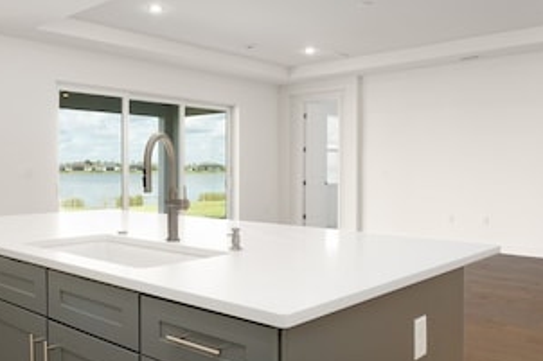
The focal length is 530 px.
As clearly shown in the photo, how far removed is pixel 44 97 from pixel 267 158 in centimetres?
424

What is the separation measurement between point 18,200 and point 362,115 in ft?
17.5

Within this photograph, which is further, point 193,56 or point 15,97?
point 193,56

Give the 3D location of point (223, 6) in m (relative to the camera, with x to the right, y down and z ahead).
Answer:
(-0.51, -1.81, 5.43)

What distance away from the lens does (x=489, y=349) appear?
136 inches

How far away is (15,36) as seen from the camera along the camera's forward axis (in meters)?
5.72

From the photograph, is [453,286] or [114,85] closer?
[453,286]

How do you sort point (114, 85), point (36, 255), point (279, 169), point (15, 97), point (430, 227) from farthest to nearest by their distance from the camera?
point (279, 169) → point (430, 227) → point (114, 85) → point (15, 97) → point (36, 255)

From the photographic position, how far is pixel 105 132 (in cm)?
688

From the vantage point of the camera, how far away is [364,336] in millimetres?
1346

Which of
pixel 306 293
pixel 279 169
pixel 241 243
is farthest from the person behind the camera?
pixel 279 169

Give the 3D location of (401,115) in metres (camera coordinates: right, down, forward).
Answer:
(1.94, -0.99, 8.27)

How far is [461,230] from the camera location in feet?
25.5

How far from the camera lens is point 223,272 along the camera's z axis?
146 centimetres

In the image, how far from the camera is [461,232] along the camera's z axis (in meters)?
7.77

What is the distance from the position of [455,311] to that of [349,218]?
22.6ft

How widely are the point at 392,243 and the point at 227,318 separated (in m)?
1.05

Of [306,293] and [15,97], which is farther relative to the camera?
[15,97]

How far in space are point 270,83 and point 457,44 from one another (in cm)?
323

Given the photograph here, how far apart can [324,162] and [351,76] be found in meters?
1.69

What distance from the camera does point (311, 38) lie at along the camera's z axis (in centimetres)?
683

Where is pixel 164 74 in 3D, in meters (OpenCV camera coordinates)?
(-1.57, -1.54, 7.51)

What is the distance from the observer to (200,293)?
1186 mm
